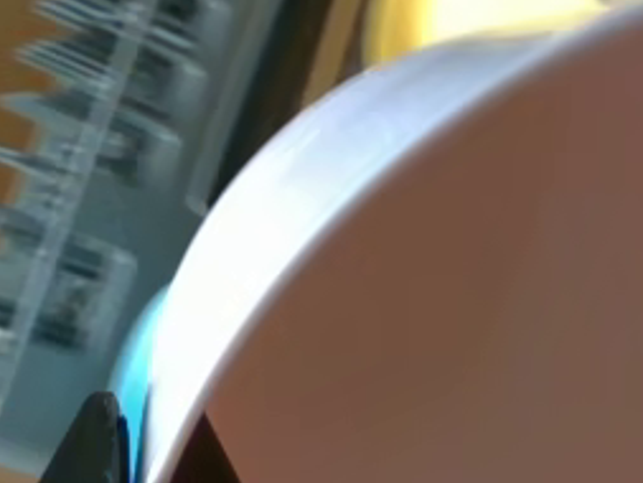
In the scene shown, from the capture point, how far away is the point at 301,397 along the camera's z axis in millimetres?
124

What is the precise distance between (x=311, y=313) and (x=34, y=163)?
2.613 ft

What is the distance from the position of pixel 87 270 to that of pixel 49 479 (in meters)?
0.375

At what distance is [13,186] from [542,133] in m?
0.993

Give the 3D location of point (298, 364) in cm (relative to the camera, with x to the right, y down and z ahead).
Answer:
(-0.4, 1.7, 12.1)

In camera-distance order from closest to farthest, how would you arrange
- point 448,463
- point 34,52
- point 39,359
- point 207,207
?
1. point 448,463
2. point 39,359
3. point 207,207
4. point 34,52

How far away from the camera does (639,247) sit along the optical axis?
13.5cm

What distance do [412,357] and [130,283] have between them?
32.8 centimetres

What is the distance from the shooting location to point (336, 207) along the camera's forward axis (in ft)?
0.241

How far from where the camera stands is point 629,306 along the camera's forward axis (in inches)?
5.49

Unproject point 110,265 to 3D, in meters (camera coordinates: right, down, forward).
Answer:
(-0.113, 0.014, 0.435)

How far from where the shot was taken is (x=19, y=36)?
99.5 centimetres

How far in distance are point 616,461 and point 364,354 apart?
4.8 centimetres

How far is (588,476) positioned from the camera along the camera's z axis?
0.484ft

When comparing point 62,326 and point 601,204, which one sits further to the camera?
point 62,326

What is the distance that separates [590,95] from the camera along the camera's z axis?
0.390ft

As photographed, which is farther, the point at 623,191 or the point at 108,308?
the point at 108,308

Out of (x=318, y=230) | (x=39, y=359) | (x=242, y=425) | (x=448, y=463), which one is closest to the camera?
(x=318, y=230)

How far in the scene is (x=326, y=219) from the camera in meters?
0.074

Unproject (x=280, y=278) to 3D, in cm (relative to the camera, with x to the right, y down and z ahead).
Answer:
(-0.4, 0.3, 7.4)

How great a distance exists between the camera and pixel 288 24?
1.519 feet

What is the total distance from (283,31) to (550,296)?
0.353m

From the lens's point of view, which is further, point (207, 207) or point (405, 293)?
point (207, 207)
